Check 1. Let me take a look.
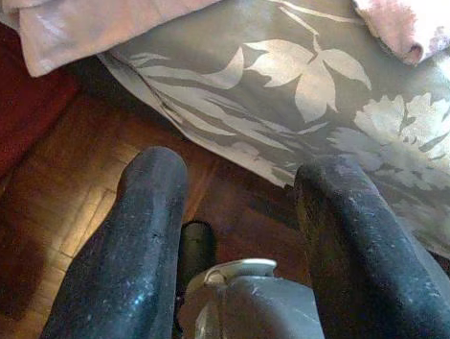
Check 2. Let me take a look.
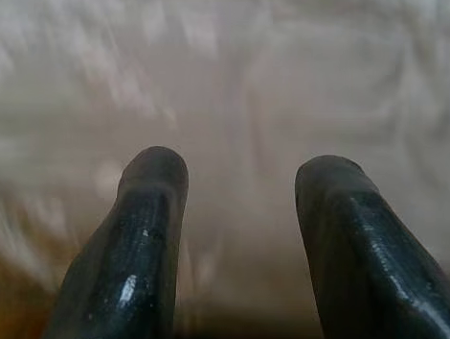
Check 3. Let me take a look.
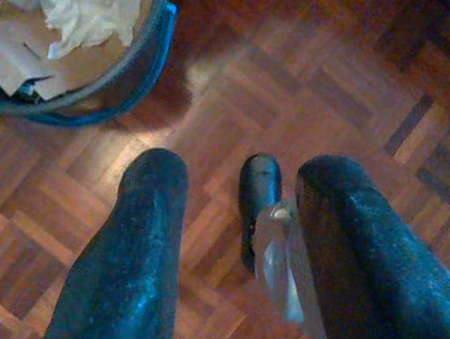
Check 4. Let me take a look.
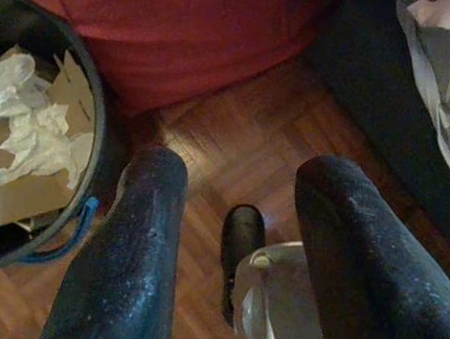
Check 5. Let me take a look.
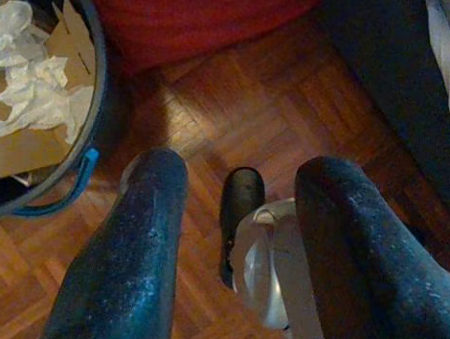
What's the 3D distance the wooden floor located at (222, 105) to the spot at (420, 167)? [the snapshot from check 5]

Straight-line distance, the wooden floor located at (222, 105) to the spot at (420, 167): 13.6 inches.

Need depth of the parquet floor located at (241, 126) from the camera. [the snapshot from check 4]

The estimated depth of the parquet floor located at (241, 126) from the camera is 25.6 inches.

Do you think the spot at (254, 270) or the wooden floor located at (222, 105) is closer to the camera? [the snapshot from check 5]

Of the spot at (254, 270) and the wooden floor located at (222, 105), the one in front from the camera's view is the spot at (254, 270).

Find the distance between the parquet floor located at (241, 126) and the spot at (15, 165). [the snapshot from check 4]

A string stretched from the parquet floor located at (241, 126) to the spot at (15, 165) would measure 13.7 inches.

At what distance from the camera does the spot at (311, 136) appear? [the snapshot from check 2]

The camera sees the spot at (311, 136) at a depth of 11.8 inches.

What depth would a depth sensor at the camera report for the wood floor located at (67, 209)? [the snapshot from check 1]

As far as I can tell, the wood floor located at (67, 209) is 24.7 inches from the camera.

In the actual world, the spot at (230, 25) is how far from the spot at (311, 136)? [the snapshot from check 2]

Between the spot at (230, 25) and the spot at (311, 136), the distance is 4.5 inches.

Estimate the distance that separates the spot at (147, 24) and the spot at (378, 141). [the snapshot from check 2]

The 3D distance between the spot at (147, 24) and the spot at (378, 141) comes to 8.2 inches.

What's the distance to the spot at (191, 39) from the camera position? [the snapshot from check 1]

The z-distance from the camera to the spot at (191, 39) is 10.2 inches.

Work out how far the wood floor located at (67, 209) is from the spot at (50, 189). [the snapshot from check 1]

The 3D distance between the wood floor located at (67, 209) and the spot at (50, 189) comes to 1.7 inches.

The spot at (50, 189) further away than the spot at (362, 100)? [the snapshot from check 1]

yep

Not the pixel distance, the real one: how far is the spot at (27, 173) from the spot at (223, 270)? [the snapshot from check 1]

The spot at (223, 270) lies at a distance from the spot at (27, 173) of about 15.6 inches.

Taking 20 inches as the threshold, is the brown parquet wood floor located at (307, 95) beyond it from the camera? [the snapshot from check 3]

yep

